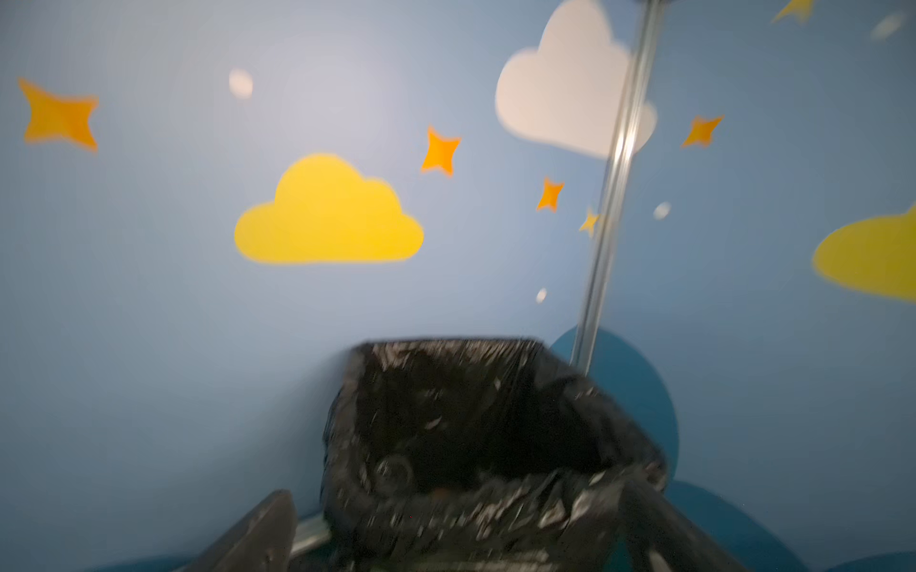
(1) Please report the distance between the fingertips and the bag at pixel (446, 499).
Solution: roughly 15.1cm
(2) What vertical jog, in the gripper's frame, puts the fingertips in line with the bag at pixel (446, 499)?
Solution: down: 12.5cm
